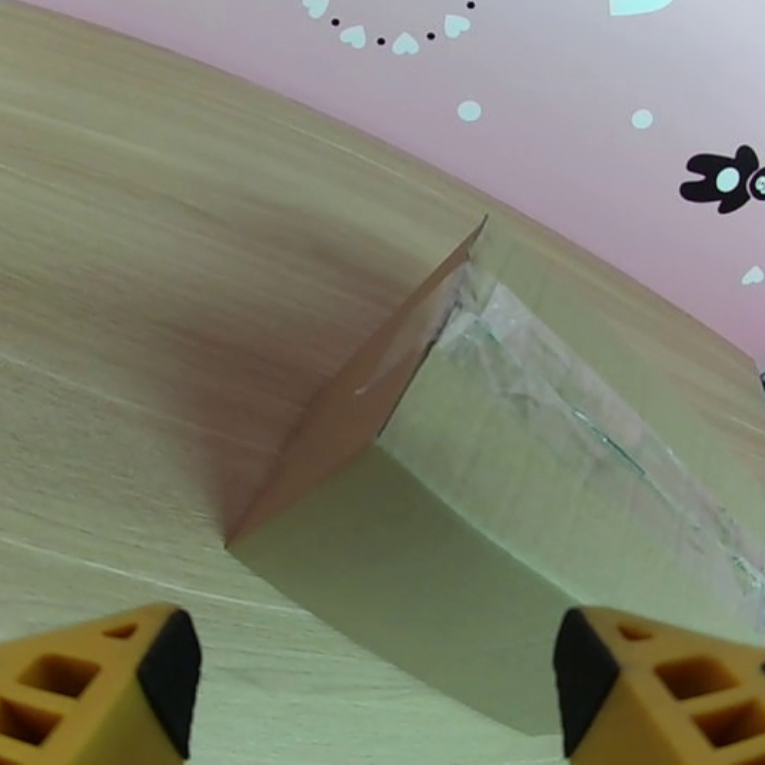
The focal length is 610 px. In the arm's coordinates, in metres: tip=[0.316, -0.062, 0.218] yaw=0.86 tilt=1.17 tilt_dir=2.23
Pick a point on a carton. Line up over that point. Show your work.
Carton: pixel (506, 524)
Spot straight below the gripper: (183, 680)
Gap right in the picture ≈ 0.069 m
Gap up in the picture ≈ 0.045 m
Picture right, in the arm's axes = (cos(yaw), sin(yaw)) = (cos(0.86), sin(0.86)) = (0.652, 0.758)
Picture up, in the arm's axes = (-sin(yaw), cos(yaw)) = (-0.758, 0.652)
Move = gap right · picture right + gap up · picture up = 0.069 · (0.652, 0.758) + 0.045 · (-0.758, 0.652) = (0.011, 0.082) m
New position = tip + move = (0.316, -0.062) + (0.011, 0.082) = (0.327, 0.020) m
Length of the move = √(0.011² + 0.082²) = 0.083 m
Lined up already (within 0.02 m)? 0.083 ≥ 0.02, so no
